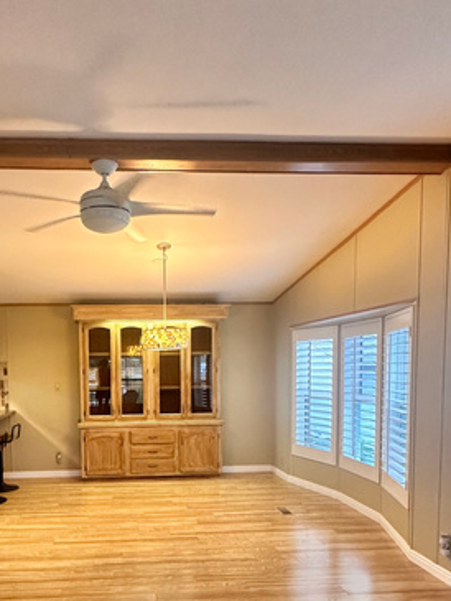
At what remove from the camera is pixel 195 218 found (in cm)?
440

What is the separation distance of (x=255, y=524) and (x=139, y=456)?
2265 mm

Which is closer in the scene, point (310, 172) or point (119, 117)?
point (119, 117)

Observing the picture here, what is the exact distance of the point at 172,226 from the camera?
4.51 meters

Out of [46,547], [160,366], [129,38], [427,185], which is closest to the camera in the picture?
[129,38]

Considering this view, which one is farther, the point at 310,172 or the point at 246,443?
the point at 246,443

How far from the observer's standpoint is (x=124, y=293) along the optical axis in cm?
620

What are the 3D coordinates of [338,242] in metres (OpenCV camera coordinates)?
(1.08, -0.47, 5.36)

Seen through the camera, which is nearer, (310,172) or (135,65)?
(135,65)

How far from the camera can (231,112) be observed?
294cm

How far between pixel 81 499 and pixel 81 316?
2.39m

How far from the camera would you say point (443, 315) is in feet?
11.9

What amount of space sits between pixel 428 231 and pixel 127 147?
89.9 inches

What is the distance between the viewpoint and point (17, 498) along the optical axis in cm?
482

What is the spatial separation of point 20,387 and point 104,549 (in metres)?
3.39

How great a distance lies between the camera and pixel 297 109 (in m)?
2.97

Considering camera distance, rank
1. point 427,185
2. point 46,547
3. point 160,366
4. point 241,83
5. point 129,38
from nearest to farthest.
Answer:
point 129,38
point 241,83
point 46,547
point 427,185
point 160,366

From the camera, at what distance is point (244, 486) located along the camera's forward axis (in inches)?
223

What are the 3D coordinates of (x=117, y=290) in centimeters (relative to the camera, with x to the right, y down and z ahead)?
(-147, -6, 609)

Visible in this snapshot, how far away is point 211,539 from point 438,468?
72.3 inches

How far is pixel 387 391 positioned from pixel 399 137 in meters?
2.21

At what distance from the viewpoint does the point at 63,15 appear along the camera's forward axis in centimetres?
207

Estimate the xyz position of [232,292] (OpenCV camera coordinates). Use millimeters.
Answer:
(19, -1, 6585)
